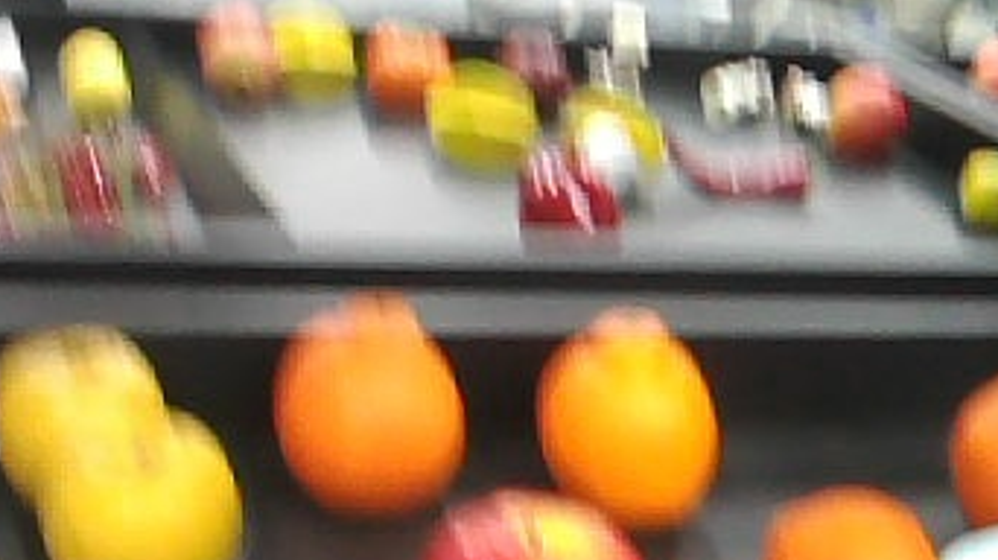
- How far does the apple at [517, 549] sit from the orange at [623, 401], in cm?
- 17.9 cm.
- Tell me the width of the orange at [623, 401] in the real world. Measure in cm.
- 9.0 cm.
- I need to know which of the apple at [517, 549] and the orange at [623, 401] is farther from the camera.
- The orange.
